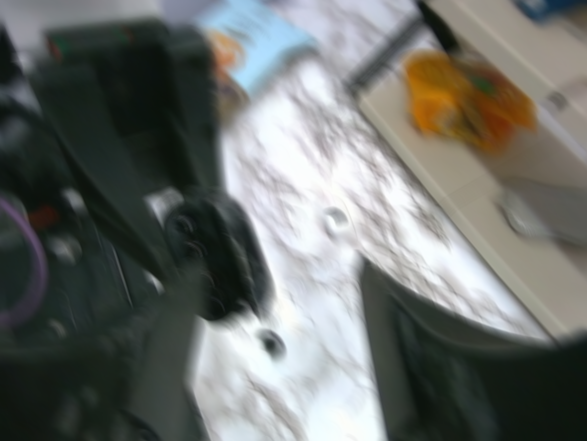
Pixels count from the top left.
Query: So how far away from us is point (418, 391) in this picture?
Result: 7.6 cm from the camera.
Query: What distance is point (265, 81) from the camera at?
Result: Depth: 60.7 cm.
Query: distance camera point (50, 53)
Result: 13.7 cm, roughly.
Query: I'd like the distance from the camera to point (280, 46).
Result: Point (280, 46) sits about 58.5 cm away.
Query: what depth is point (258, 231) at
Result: Approximately 48.8 cm.
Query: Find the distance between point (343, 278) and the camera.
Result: It's 46.9 cm away.
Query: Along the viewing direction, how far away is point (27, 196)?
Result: Around 44.5 cm.
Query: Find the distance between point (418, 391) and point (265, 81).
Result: Approximately 60.2 cm.
